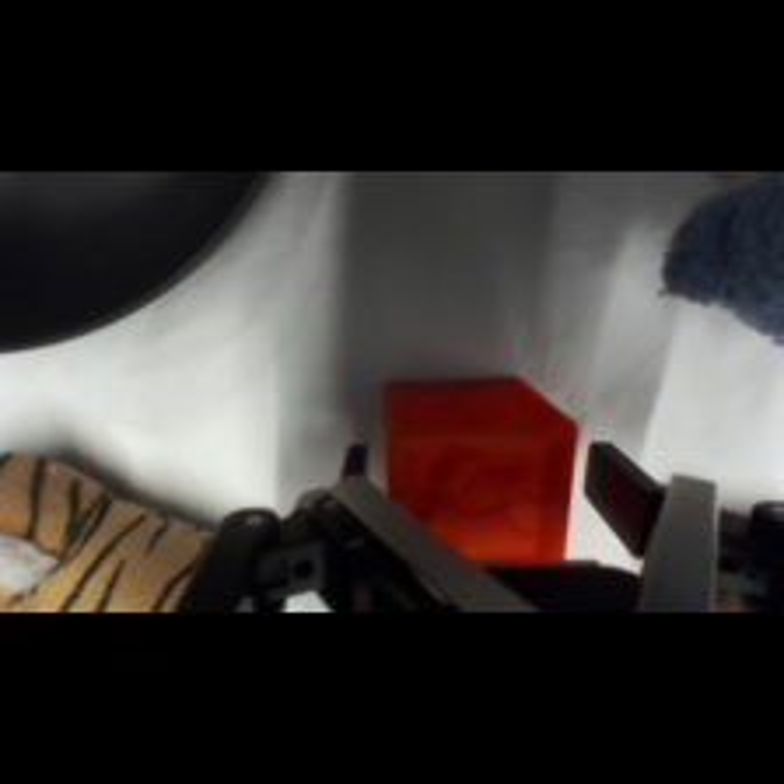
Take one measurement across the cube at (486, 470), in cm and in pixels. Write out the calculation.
True size ~ 5.6 cm
Opposite edges: (386, 470), (572, 470)
Size in the image = 572 - 386 = 186 px
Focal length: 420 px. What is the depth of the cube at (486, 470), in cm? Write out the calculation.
Distance from the camera = focal length * true size / size in the image = 420 * 5.6 / 186 = 12.6 cm
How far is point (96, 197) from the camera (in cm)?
14.2
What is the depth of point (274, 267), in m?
0.154
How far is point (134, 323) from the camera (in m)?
0.158
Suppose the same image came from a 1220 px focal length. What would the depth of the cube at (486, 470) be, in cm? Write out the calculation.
Distance from the camera = focal length * true size / size in the image = 1220 * 5.6 / 186 = 36.7 cm
